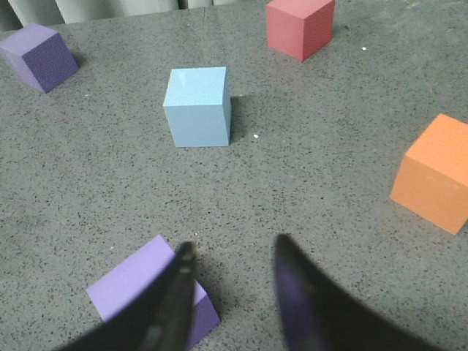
Is the block @ (431, 180) positioned to the left or right of the gripper in this frame? right
Compute the distance from the fingertips to the pink cube @ (300, 25). A rough figure will do. Spell it out. thirty-nine centimetres
Still short of the block @ (431, 180) after the jaws advance 7 centimetres straight ahead? yes
